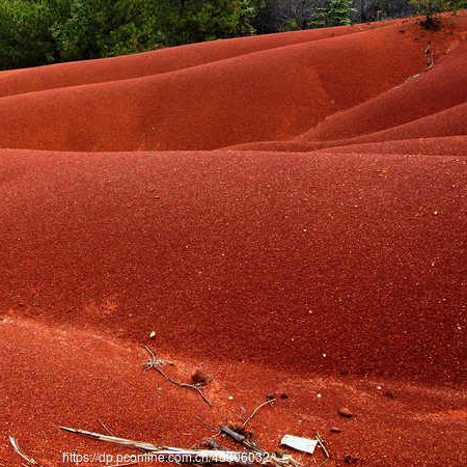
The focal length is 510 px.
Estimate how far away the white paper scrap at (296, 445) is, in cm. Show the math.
Edge pixels: (281, 438), (316, 447)
Physical span ≈ 21.9 cm
Span in pixels = √((316 - 281)² + (447 - 438)²) = 36 px
Distance = focal length · physical span / span in pixels = 510 · 21.9 / 36 = 310.2 cm
